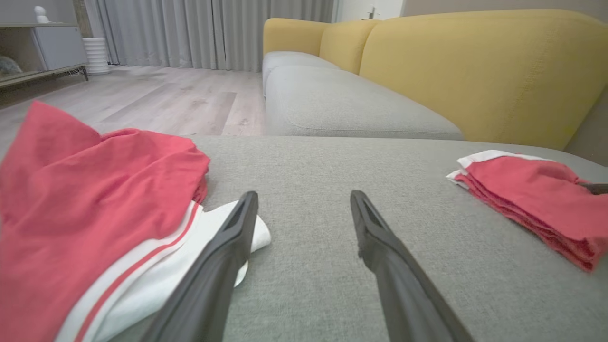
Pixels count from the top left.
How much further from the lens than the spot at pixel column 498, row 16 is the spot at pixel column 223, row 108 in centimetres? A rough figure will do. 112
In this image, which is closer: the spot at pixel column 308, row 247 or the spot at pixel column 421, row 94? spot at pixel column 308, row 247
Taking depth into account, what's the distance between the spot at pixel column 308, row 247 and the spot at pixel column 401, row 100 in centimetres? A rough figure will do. 80
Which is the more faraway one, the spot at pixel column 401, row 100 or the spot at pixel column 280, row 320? spot at pixel column 401, row 100
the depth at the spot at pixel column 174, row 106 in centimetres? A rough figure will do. 174
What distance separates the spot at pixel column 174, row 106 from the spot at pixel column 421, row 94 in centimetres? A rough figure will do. 168
